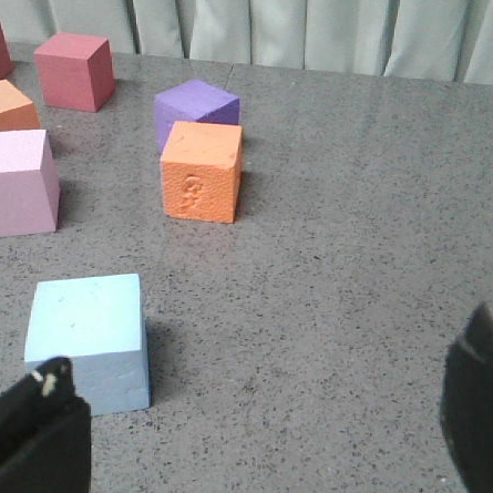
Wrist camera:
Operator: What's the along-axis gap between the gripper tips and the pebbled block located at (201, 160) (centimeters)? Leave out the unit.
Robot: 32.9
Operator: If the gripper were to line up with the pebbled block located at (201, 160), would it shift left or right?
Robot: left
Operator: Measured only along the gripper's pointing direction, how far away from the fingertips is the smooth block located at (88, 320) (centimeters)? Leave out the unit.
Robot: 17.4
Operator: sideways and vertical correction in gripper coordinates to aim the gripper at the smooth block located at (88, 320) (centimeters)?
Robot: left 9.5, down 7.9
